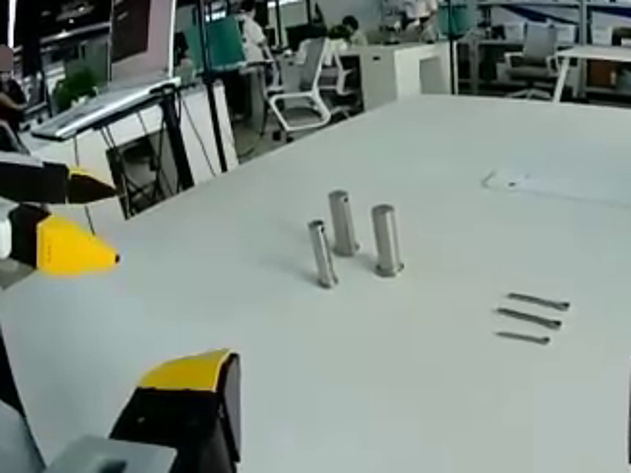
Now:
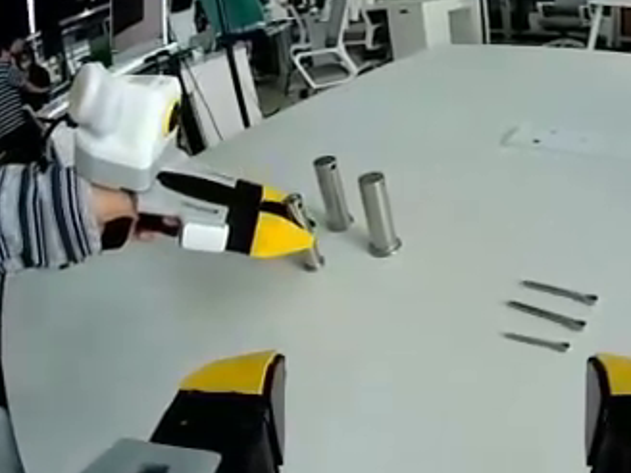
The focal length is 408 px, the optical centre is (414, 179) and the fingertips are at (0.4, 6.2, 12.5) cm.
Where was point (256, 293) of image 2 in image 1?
[276, 306]
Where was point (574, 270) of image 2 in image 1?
[554, 286]
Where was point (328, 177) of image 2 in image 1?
[340, 209]
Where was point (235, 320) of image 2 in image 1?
[258, 327]
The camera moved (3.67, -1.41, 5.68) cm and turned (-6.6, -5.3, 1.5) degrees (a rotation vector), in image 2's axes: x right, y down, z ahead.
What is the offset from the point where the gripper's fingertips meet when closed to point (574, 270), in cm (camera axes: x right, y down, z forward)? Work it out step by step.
Match in image 1: (554, 286)
Lens distortion: large, but it has little effect on this depth
With the camera's turn undone = (554, 286) rotated by (6.6, 5.3, -1.5) degrees = (596, 236)
Shift in y = 236 − 270 = -34 px
Pixels from centre = 236 − 179 = 57 px
Depth = (focal length × move down − pixels from centre × move ahead) ÷ shift = (408 × (-1.41) − 57 × 5.68) ÷ (-34) = (-575.28 − 323.76) ÷ (-34) = -899.04 ÷ (-34) = 26.4 cm
Right of the camera ≈ 11.1 cm
Down from the camera ≈ 6.3 cm
Offset = (right, down, depth) − fingertips = (11.1, 6.3, 26.4) − (0.4, 6.2, 12.5) = (10.7, 0.1, 13.9) cm
Between the fingers? no
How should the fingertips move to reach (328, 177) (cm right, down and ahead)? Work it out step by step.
Match in image 1: (340, 209)
Lens distortion: small
With the camera's turn undone = (340, 209) rotated by (6.6, 5.3, -1.5) degrees = (379, 163)
Shift in x = 379 − 328 = 51 px
Pixels from centre = 379 − 414 = -35 px
Depth = (focal length × move right − pixels from centre × move ahead) ÷ shift = (408 × 3.67 − (-35) × 5.68) ÷ 51 = (1497.36 − (-198.8)) ÷ 51 = 1696.16 ÷ 51 = 33.3 cm
Right of the camera ≈ -7.2 cm
Down from the camera ≈ -0.2 cm
Offset = (right, down, depth) − fingertips = (-7.2, -0.2, 33.3) − (0.4, 6.2, 12.5) = (-7.6, -6.4, 20.8) cm
Between the fingers? no
